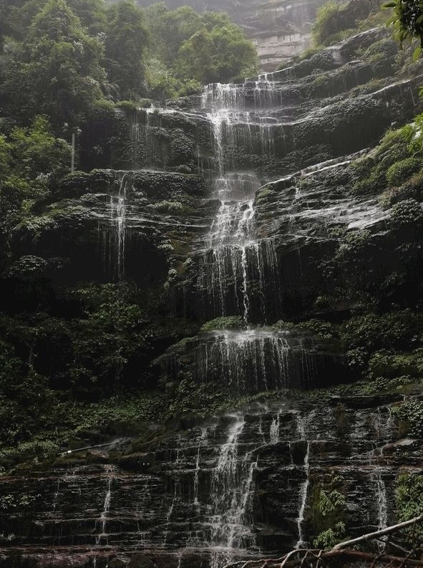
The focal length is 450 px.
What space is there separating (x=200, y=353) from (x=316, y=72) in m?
15.5

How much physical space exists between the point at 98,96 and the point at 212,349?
12265 millimetres

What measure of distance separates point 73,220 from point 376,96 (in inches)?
467

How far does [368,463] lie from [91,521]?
484cm

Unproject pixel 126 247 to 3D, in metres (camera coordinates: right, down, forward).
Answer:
(-2.77, -1.18, 14.71)

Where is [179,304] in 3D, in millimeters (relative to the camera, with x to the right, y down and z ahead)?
(-1023, 639, 14310)

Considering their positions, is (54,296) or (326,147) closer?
(54,296)

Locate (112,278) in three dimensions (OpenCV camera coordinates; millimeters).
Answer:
(-3352, -163, 15186)

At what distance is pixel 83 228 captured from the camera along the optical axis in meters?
14.3

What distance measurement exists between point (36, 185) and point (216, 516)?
11.9 meters

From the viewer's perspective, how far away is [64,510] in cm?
806

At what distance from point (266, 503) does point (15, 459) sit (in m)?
5.99

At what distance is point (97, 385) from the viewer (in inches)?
541

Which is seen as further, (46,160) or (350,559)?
(46,160)

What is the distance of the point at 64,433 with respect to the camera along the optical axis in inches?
461

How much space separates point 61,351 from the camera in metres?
14.0

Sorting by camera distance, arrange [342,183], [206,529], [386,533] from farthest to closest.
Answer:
[342,183] > [206,529] > [386,533]

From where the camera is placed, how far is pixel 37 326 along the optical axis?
552 inches

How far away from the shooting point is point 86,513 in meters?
7.97

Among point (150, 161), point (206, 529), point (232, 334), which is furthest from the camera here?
point (150, 161)

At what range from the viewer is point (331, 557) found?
4.90m

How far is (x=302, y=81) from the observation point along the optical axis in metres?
21.3
